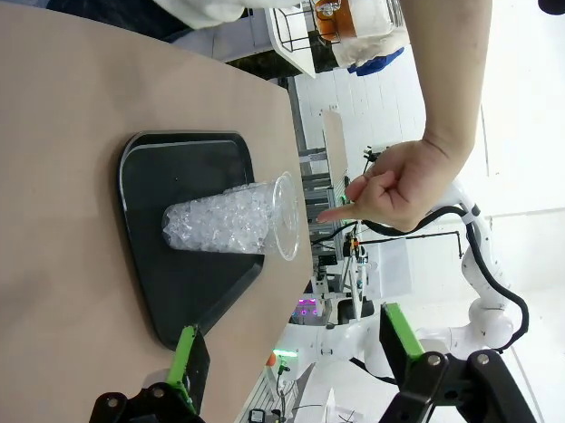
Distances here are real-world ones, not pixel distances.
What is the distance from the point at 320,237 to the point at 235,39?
5.679 feet

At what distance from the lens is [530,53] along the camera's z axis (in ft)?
9.74

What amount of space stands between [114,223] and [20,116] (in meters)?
0.14

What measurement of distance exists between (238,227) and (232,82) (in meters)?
0.37

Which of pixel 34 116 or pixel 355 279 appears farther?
pixel 355 279

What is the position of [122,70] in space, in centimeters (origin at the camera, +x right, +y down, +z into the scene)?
(-17.8, -15.9, 31.3)

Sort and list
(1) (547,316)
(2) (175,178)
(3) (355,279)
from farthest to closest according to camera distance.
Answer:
(1) (547,316) > (3) (355,279) > (2) (175,178)

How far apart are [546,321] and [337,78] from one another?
414.2cm

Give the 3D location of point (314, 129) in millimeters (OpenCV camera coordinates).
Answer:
(410, -1082, 4180)

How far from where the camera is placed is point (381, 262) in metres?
2.68

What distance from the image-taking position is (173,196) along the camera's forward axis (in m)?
0.40

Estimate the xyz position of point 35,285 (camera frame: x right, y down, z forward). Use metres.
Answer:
(-0.198, 0.056, 0.205)

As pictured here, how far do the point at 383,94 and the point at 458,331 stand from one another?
3.58 metres

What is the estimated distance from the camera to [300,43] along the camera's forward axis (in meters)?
1.13

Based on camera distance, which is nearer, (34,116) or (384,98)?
(34,116)

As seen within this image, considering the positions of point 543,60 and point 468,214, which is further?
point 543,60

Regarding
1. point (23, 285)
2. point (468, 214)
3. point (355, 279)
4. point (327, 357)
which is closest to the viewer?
point (23, 285)

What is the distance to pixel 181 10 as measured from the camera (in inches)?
17.21

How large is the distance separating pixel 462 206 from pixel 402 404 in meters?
0.82

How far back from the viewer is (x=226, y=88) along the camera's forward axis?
0.56 meters

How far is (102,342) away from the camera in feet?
0.86

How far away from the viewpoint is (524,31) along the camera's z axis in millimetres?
2891

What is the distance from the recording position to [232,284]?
0.53m
